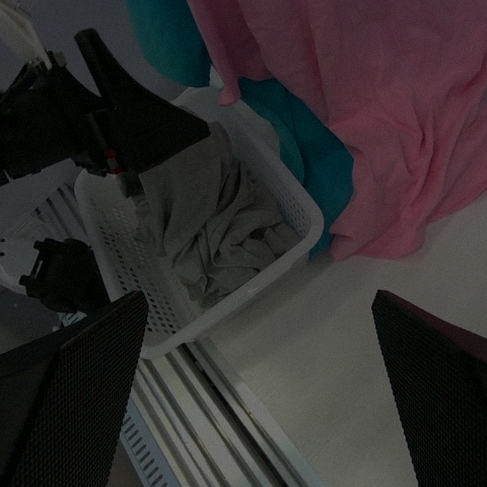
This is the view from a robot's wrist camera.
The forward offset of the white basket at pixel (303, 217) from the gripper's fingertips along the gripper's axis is 9.6 inches.
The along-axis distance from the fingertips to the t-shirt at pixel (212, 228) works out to 10.0 inches.
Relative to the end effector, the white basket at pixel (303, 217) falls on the right.
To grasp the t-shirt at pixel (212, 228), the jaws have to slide left.
